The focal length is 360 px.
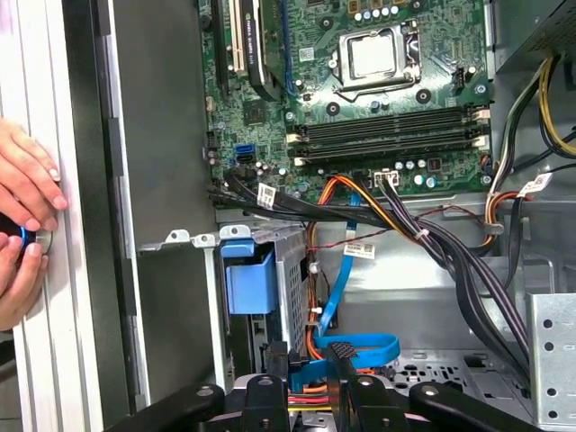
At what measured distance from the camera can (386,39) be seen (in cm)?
29.6

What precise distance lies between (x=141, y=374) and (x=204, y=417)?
0.115m

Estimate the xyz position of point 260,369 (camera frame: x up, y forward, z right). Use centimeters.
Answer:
(-8.2, 19.6, -1.4)

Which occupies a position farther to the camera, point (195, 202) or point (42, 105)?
point (42, 105)

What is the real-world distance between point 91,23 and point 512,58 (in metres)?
0.281

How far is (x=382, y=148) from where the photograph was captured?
29.4cm

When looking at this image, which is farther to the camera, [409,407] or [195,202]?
[195,202]

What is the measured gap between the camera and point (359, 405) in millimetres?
102

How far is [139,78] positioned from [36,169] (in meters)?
0.237

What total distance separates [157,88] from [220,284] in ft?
0.521

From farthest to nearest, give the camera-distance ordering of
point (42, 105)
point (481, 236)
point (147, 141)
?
1. point (42, 105)
2. point (481, 236)
3. point (147, 141)

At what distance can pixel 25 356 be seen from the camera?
434 millimetres

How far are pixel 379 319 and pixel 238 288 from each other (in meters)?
0.188

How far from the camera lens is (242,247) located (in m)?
0.185

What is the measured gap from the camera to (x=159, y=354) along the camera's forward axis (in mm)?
238

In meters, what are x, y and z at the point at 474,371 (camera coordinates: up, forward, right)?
(-0.123, 0.288, 0.154)

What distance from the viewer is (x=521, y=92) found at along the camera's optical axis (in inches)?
11.24

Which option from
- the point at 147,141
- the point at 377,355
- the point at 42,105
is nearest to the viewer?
the point at 377,355

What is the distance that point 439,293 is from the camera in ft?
1.042

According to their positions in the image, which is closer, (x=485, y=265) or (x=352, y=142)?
(x=485, y=265)

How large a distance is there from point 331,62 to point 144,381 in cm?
28.1

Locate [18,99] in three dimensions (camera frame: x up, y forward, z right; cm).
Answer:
(14.6, 42.3, -32.1)

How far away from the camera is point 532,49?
0.248 metres
